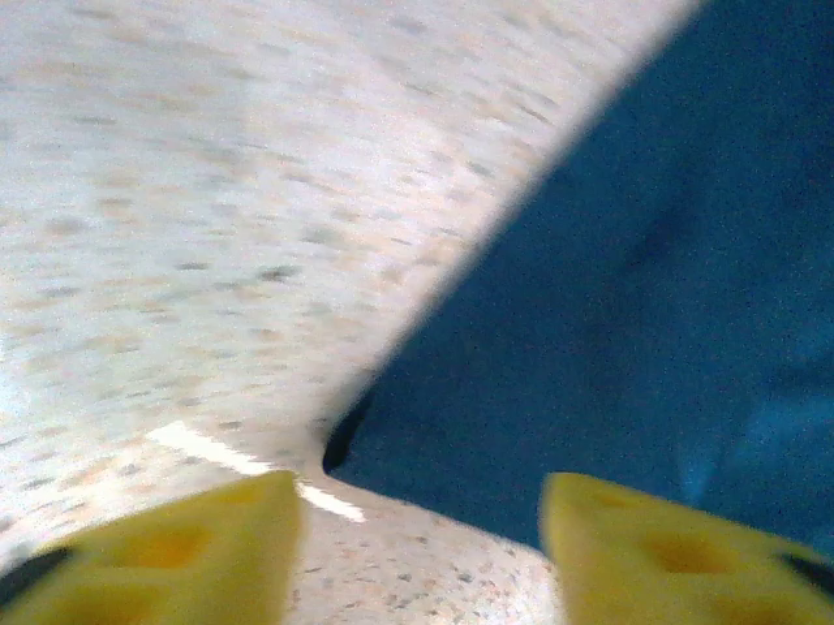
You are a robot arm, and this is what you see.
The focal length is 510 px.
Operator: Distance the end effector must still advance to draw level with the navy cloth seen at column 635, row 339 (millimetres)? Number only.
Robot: 66
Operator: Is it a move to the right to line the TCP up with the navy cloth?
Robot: Yes.
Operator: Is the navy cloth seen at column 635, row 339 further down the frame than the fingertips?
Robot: No.
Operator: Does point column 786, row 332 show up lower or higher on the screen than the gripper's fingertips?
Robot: Higher.
